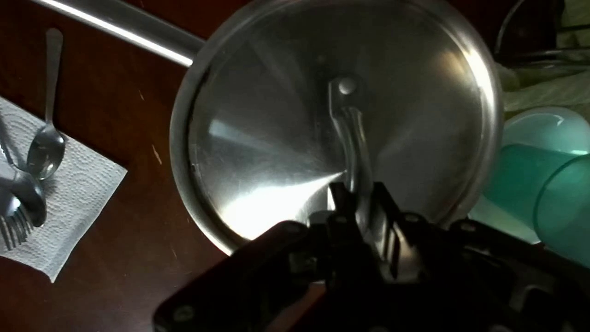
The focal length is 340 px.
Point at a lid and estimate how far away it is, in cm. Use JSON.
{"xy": [265, 160], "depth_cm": 18.2}
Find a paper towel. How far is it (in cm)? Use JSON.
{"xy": [83, 183], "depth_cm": 33.4}
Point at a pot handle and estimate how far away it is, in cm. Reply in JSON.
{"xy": [109, 15], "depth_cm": 21.3}
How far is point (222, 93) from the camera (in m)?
0.174
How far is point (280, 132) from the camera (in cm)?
17.9
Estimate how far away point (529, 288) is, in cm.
10.0
